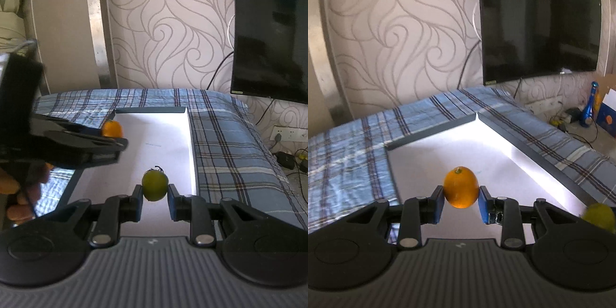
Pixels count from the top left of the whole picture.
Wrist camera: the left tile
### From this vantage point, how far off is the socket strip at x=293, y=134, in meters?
0.70 meters

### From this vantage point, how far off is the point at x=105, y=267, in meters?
0.04 meters

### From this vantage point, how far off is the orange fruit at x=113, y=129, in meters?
0.23 meters

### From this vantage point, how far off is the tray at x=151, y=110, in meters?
0.39 meters

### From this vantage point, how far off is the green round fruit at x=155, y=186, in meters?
0.14 meters

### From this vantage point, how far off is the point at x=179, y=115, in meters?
0.39 meters

